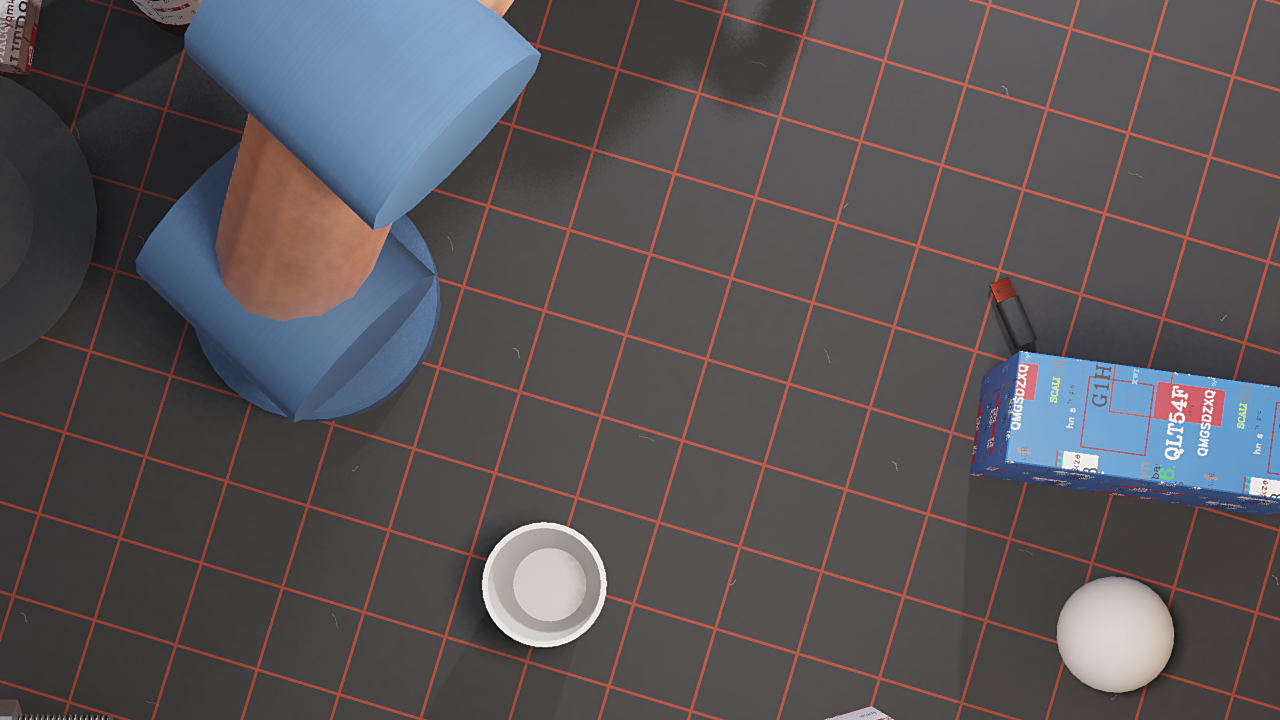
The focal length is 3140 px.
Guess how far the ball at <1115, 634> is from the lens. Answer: about 177cm
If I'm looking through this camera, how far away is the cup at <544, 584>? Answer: about 184cm
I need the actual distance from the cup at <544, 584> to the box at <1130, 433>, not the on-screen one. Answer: about 38cm
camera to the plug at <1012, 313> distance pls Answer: about 184cm
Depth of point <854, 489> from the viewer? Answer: about 185cm
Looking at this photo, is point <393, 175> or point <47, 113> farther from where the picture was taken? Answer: point <47, 113>
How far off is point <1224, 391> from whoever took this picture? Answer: about 165cm
